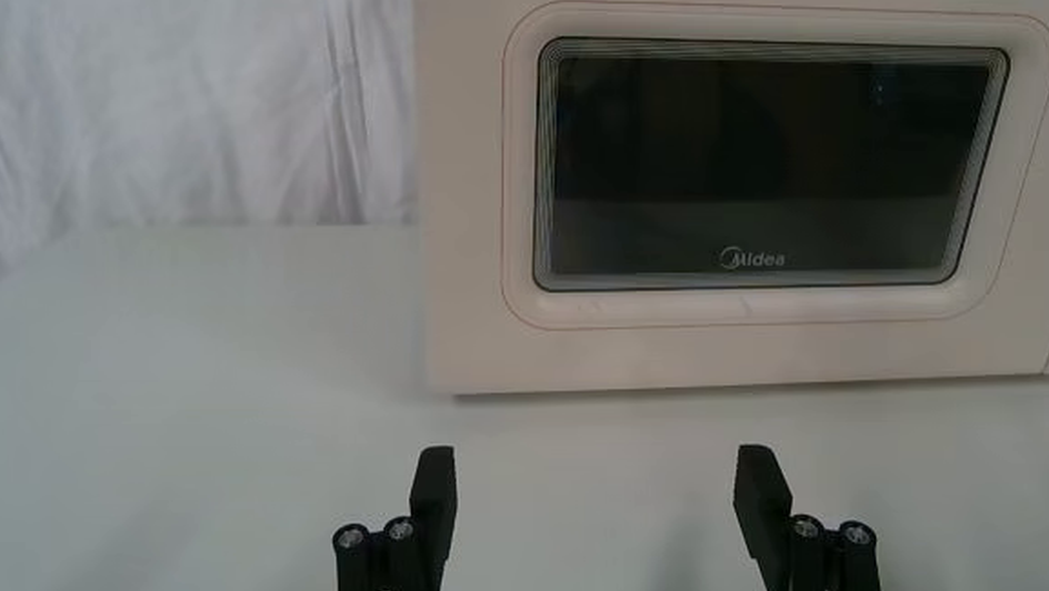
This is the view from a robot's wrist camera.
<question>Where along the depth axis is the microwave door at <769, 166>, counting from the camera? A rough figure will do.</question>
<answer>about 35 centimetres</answer>
